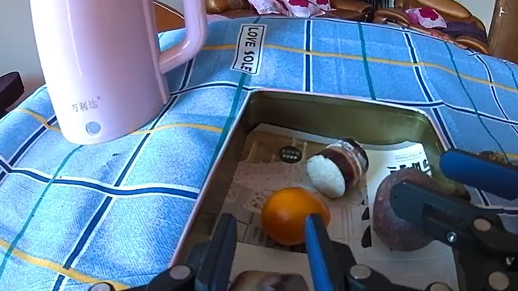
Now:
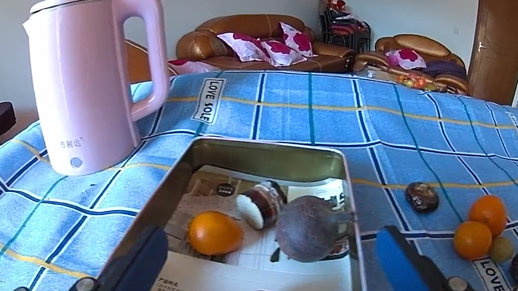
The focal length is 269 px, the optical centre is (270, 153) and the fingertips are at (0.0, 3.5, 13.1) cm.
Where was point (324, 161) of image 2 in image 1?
[404, 122]
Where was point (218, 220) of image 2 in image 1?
[300, 194]
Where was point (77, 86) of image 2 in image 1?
[92, 33]
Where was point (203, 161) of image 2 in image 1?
[259, 118]
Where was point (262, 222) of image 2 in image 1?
[343, 194]
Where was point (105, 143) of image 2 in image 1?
[128, 101]
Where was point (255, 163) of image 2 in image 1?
[322, 121]
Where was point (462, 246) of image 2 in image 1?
out of view
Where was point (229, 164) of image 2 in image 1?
[290, 122]
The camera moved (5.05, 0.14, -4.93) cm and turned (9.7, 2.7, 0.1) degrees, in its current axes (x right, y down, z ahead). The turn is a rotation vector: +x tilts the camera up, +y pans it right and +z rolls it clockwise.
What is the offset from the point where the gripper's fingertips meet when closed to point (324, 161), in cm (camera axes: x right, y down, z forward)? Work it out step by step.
In image 1: (404, 122)
Lens distortion: too large to triangulate
Estimated depth ~ 26.2 cm
Right of the camera = (x - centre x) * depth / focal length = (324 - 270) * 26.2 / 269 = 5.3 cm
Down from the camera = (y - centre y) * depth / focal length = (161 - 153) * 26.2 / 269 = 0.8 cm
From the fingertips = (right, down, depth) - fingertips = (5.3, 0.8, 26.2) - (0.0, 3.5, 13.1) = (5.3, -2.7, 13.1) cm
Between the fingers? no
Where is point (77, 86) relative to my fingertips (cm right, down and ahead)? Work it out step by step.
In image 1: (92, 33)
Lens distortion: too large to triangulate
Estimated depth ~ 24.0 cm
Right of the camera ~ -21.7 cm
Down from the camera ~ -7.6 cm
From the fingertips = (right, down, depth) - fingertips = (-21.7, -7.6, 24.0) - (0.0, 3.5, 13.1) = (-21.7, -11.1, 10.9) cm
Between the fingers? no
